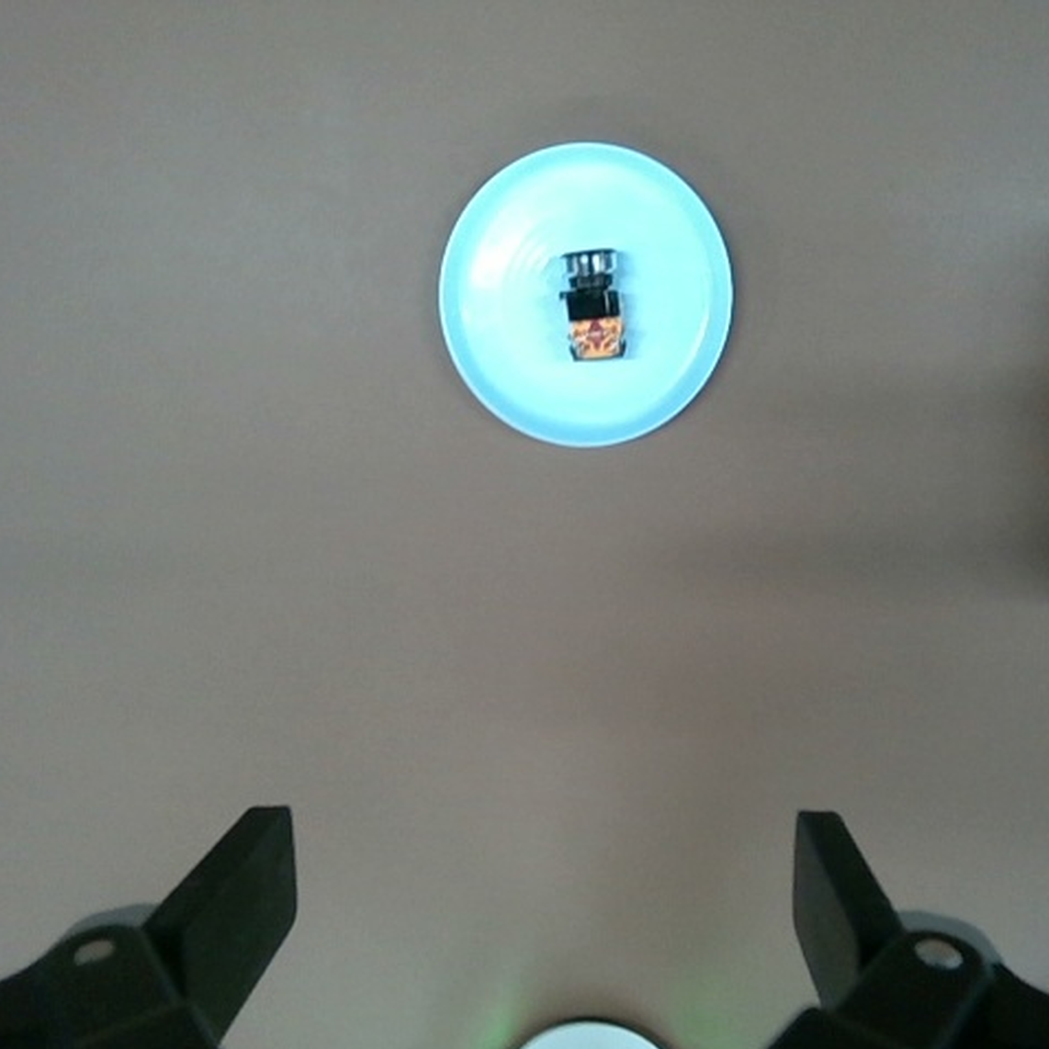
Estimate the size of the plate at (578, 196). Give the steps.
Physical span: about 18.7 cm
Opposite edges: (585, 143), (585, 446)
Apparent span = 446 - 143 = 303 px
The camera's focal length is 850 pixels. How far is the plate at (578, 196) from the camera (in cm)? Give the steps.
Distance from the camera = focal length * physical span / apparent span = 850 * 18.7 / 303 = 52.5 cm
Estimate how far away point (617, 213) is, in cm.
53.3
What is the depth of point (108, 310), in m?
0.568
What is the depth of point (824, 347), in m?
0.557
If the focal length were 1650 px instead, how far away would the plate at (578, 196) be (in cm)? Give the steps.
Distance from the camera = focal length * physical span / apparent span = 1650 * 18.7 / 303 = 101.8 cm
